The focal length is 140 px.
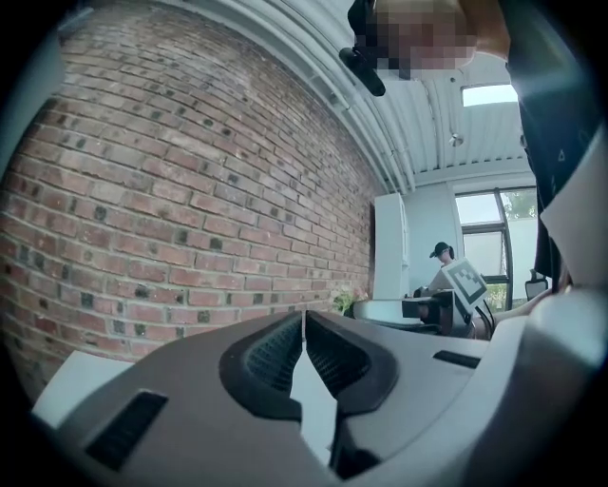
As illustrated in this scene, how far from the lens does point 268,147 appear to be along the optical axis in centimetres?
59.3

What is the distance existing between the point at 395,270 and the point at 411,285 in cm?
124.0

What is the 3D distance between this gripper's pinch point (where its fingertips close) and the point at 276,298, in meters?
0.53

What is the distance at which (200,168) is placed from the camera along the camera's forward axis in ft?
1.29

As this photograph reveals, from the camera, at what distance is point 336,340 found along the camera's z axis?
6.8cm

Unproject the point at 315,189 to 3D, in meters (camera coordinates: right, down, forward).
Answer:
(0.071, -0.308, 0.823)

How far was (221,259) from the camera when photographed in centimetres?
44.3

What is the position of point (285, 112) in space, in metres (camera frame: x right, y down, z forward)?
(-0.108, -0.758, 0.675)

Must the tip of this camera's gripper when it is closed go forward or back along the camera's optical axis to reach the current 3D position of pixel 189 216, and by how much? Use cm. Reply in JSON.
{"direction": "forward", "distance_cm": 26.4}

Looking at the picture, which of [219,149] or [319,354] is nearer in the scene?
[319,354]

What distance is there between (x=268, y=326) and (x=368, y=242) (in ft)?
4.86

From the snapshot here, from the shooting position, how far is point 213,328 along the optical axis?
15.50 inches

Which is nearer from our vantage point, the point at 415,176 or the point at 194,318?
the point at 194,318

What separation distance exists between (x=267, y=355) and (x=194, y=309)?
46.6cm

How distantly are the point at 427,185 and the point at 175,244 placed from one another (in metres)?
3.28

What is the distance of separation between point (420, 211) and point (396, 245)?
152.8 centimetres

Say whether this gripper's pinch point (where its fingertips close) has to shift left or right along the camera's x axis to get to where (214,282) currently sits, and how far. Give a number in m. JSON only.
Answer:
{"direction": "left", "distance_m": 0.301}

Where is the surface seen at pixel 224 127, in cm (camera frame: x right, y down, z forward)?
(-31.6, -45.4, 44.3)

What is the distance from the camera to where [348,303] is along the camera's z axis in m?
0.55

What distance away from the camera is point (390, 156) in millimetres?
1471

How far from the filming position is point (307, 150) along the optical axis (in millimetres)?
791

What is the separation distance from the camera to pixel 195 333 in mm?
350

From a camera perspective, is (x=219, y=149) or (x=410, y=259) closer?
(x=219, y=149)

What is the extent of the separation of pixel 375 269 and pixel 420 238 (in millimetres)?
1443

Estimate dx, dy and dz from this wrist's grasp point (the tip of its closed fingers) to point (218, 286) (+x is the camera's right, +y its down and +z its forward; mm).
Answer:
(-292, 96, 314)

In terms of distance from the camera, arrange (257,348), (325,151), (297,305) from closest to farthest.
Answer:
(257,348) → (297,305) → (325,151)

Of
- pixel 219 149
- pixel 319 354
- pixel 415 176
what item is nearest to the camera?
pixel 319 354
